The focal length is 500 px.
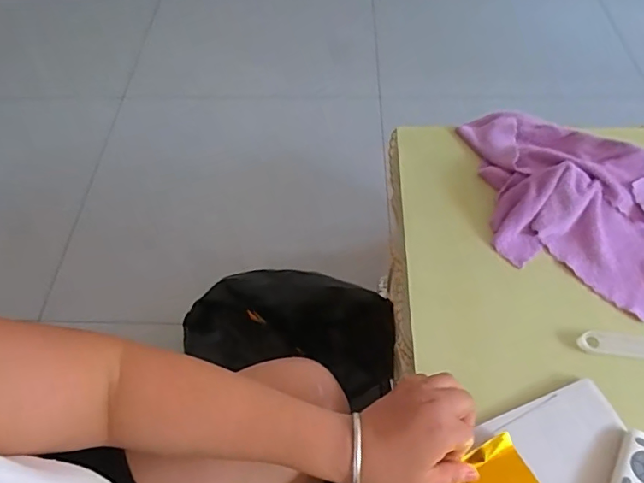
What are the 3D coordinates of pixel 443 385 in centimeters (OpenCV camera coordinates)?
(10.5, 12.6, 42.8)

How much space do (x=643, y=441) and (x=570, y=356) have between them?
3.73 inches

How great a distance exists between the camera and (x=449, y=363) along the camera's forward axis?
19.44 inches

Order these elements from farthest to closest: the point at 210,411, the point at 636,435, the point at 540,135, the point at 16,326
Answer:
the point at 540,135
the point at 636,435
the point at 210,411
the point at 16,326

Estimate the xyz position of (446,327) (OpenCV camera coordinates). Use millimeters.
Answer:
(129, 92, 521)

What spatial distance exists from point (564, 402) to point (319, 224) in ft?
4.26

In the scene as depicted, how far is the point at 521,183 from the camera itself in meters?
0.61

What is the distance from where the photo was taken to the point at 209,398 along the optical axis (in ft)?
1.21

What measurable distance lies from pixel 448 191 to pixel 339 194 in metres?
1.04

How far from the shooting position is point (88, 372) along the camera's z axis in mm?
346

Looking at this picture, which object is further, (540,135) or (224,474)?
(540,135)

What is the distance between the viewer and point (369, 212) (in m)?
1.70

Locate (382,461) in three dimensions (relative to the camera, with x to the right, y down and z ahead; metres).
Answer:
(0.047, 0.174, 0.380)

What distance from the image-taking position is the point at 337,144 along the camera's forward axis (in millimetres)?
1557

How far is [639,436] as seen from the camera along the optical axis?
0.44 metres

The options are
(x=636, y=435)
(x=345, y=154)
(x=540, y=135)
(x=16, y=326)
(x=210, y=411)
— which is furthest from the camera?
(x=345, y=154)

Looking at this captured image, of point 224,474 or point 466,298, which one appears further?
point 466,298

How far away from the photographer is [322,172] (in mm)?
1606

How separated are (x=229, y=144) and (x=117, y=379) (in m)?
1.29

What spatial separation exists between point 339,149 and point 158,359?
49.29 inches

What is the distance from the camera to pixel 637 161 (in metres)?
0.61

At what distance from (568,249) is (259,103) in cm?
112.1

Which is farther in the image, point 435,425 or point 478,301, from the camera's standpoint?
point 478,301
